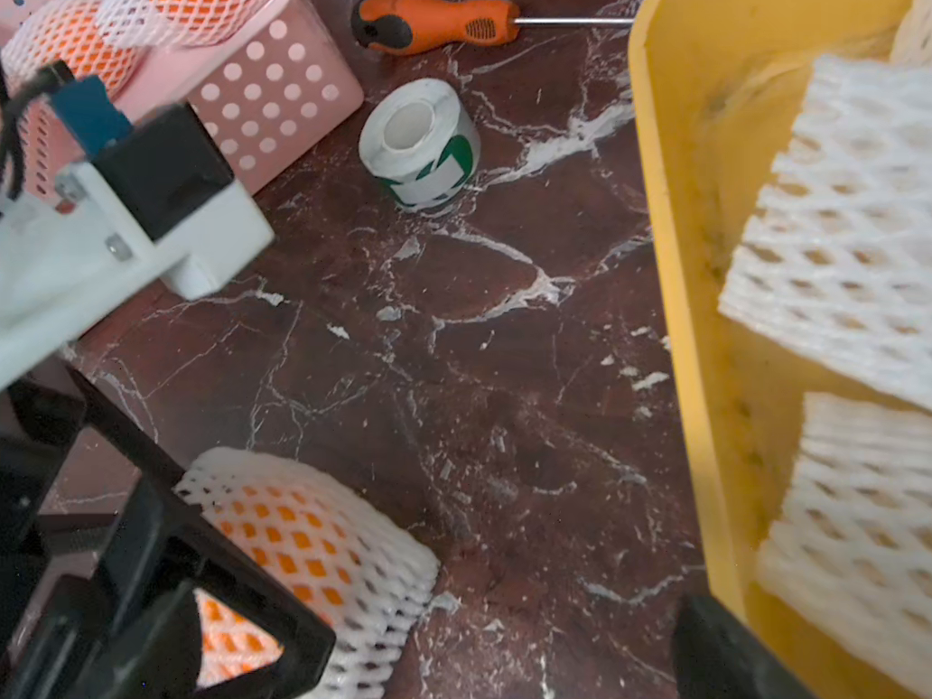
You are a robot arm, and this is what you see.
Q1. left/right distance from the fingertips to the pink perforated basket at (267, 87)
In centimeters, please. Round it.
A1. Left by 9 centimeters.

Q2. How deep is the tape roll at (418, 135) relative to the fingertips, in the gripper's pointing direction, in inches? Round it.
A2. Around 9 inches.

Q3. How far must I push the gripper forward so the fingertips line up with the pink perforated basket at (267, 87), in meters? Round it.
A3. Around 0.26 meters.

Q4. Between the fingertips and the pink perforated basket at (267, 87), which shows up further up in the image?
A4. The pink perforated basket at (267, 87).

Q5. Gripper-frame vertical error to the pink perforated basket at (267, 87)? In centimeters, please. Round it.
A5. Up by 3 centimeters.

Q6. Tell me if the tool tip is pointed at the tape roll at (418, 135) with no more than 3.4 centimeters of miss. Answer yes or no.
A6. Yes.

